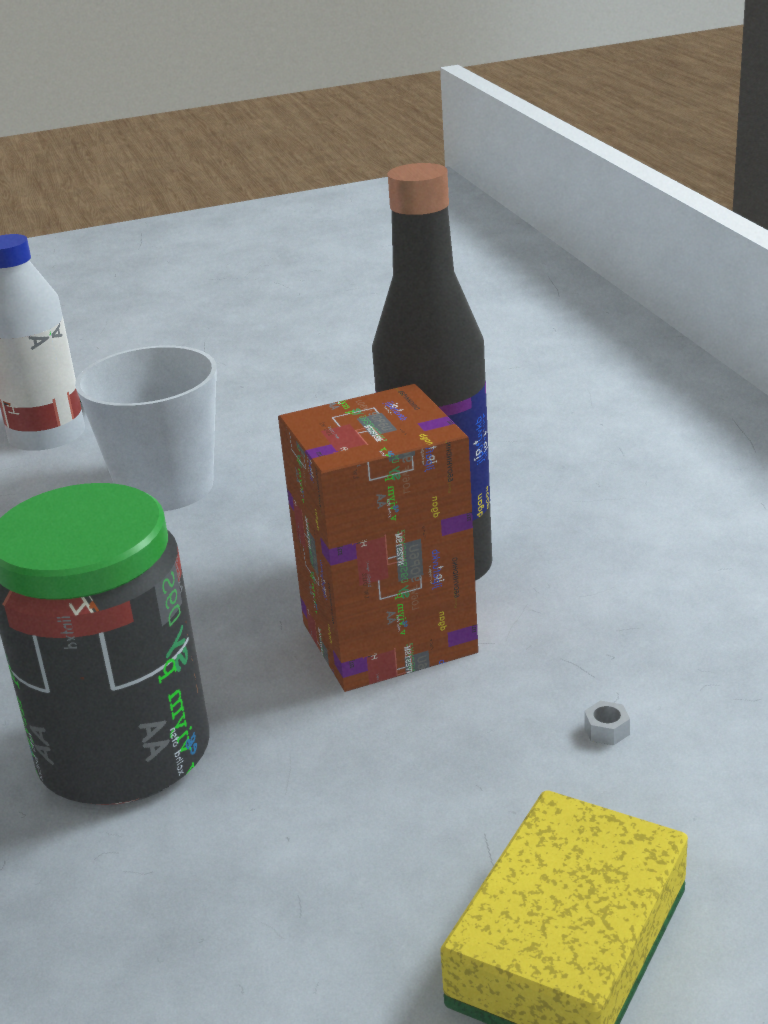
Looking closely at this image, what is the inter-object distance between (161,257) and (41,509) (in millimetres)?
716

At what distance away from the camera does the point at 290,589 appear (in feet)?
2.585

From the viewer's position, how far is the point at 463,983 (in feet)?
1.688

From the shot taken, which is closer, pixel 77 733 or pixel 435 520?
pixel 77 733

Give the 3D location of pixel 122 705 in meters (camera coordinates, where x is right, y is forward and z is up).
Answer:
(-0.116, 0.608, -0.086)

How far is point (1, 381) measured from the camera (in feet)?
3.092

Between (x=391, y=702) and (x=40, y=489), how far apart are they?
1.115 feet

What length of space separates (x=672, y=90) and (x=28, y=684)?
180.79 inches

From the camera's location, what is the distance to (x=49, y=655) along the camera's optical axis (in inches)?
23.30

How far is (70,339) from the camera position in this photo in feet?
3.723

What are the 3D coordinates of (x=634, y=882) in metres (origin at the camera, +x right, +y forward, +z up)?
(0.097, 0.534, -0.144)

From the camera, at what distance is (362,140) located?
4.510m

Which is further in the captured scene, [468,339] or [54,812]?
[468,339]

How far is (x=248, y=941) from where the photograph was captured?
0.564 m

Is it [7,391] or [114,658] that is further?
[7,391]

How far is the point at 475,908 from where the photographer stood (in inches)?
20.79

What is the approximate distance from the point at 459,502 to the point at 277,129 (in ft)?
13.976
